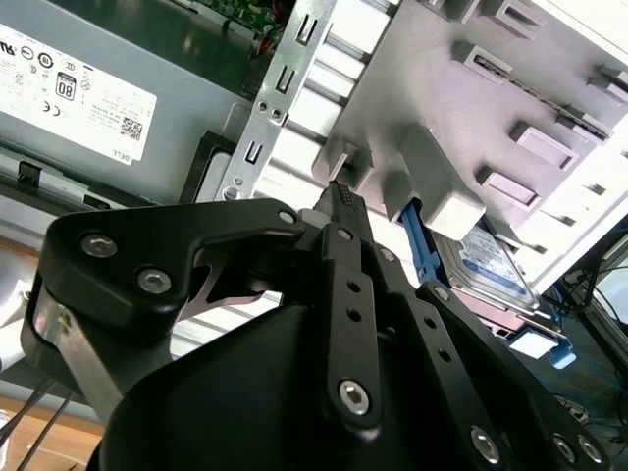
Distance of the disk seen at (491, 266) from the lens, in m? I'd estimate 0.298 m.
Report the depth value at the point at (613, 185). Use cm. About 37.1 cm.
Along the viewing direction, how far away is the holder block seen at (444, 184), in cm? The holder block seen at (444, 184) sits about 23.5 cm away.
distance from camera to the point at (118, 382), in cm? I'd estimate 6.5 cm.
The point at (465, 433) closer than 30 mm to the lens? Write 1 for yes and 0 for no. 0
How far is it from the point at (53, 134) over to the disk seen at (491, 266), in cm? Estimated: 29.9 cm.
